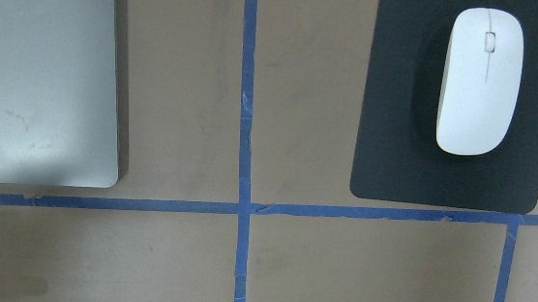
Compute the depth of the mouse @ [480, 87] in camera coordinates.
34.4 cm.
How wide must the gripper open to fit around the mouse @ [480, 87]?
6.0 cm.
Measure the mouse @ [480, 87] for me, longest side.
11.1 cm.
